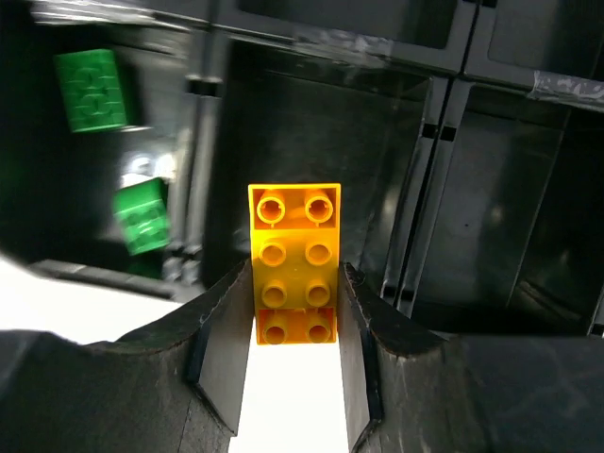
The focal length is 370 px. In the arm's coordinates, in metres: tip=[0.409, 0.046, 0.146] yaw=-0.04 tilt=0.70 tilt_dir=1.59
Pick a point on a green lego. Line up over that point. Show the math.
Green lego: at (139, 205)
Going straight down, the gripper lands at: (296, 270)
Error right in the image ≈ -0.118 m
Error up in the image ≈ 0.012 m
Image right, in the arm's axes = (cos(yaw), sin(yaw)) = (cos(-0.04), sin(-0.04)) = (0.999, -0.040)
Image up, in the arm's axes = (-sin(yaw), cos(yaw)) = (0.040, 0.999)
Move = error right × image right + error up × image up = -0.118 × (0.999, -0.040) + 0.012 × (0.040, 0.999) = (-0.117, 0.017) m
Goal = tip + move = (0.409, 0.046) + (-0.117, 0.017) = (0.292, 0.063) m
Distance to move = √((-0.117)² + 0.017²) = 0.118 m
Already lined up (within 0.02 m)? 0.118 ≥ 0.02, so no
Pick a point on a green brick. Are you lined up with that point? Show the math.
Green brick: at (92, 96)
Going straight down, the gripper lands at: (296, 270)
Error right in the image ≈ -0.139 m
Error up in the image ≈ 0.083 m
Image right, in the arm's axes = (cos(yaw), sin(yaw)) = (cos(-0.04), sin(-0.04)) = (0.999, -0.040)
Image up, in the arm's axes = (-sin(yaw), cos(yaw)) = (0.040, 0.999)
Move = error right × image right + error up × image up = -0.139 × (0.999, -0.040) + 0.083 × (0.040, 0.999) = (-0.136, 0.088) m
Goal = tip + move = (0.409, 0.046) + (-0.136, 0.088) = (0.273, 0.134) m
Distance to move = √((-0.136)² + 0.088²) = 0.162 m
Lined up (within 0.02 m)? 0.162 ≥ 0.02, so no
